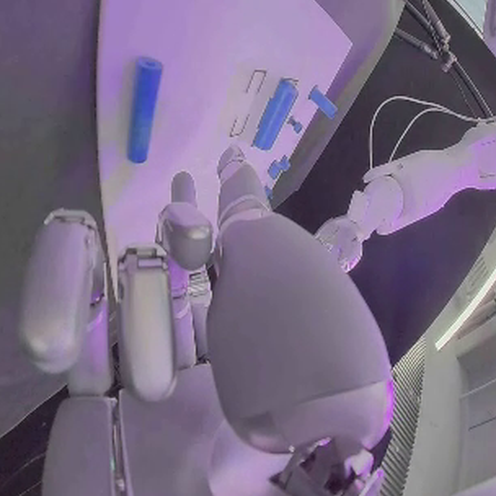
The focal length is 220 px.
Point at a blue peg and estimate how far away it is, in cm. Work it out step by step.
Location: (144, 110)
Edges: (139, 162), (149, 57)
Span in pixels = sqrt((149 - 139)**2 + (162 - 57)**2) = 105 px
Real span ~ 5.0 cm
Distance from the camera = focal length * real span / span in pixels = 220 * 5.0 / 105 = 10.5 cm
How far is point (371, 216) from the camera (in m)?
0.36
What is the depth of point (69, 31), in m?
0.07
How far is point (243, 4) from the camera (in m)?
0.12
